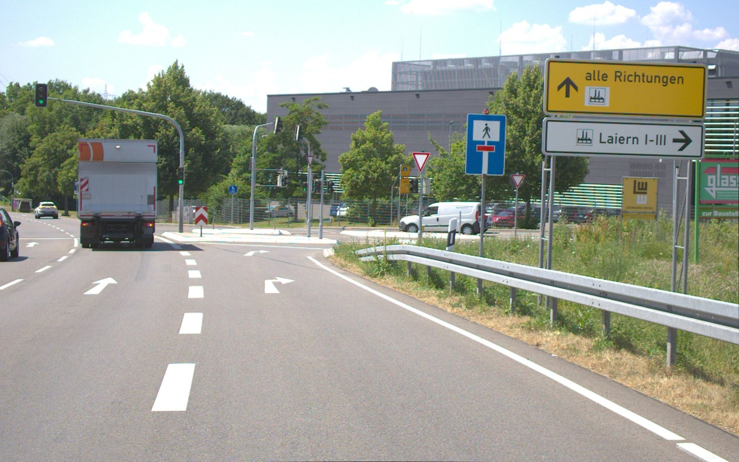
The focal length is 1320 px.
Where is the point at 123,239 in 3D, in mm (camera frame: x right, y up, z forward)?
(-8384, -452, 45400)

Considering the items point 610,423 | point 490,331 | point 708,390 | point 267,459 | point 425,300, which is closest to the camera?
point 267,459

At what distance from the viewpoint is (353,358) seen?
43.4 ft

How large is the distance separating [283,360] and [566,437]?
16.0ft

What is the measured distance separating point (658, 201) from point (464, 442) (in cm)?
3904

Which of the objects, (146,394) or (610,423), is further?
(146,394)

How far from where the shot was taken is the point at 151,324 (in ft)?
55.2

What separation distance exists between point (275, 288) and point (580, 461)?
16081mm

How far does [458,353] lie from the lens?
1375cm

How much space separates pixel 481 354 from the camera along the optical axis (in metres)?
13.7

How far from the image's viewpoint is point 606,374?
11983 millimetres

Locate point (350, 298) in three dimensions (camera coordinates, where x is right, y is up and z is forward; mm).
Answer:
(-277, -1170, 21454)

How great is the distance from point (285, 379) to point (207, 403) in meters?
1.47

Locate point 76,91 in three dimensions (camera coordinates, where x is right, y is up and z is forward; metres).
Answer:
(-13.16, 6.07, 59.64)

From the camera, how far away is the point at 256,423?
922 centimetres

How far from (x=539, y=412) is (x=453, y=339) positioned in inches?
209

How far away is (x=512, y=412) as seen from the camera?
9.89m

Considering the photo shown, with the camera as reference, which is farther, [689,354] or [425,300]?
[425,300]

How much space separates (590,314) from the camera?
15.5 m

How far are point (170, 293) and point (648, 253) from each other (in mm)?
21716

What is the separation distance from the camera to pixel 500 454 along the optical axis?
322 inches

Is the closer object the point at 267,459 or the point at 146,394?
the point at 267,459

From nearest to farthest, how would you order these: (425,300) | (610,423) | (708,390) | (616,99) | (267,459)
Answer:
(267,459) < (610,423) < (708,390) < (616,99) < (425,300)
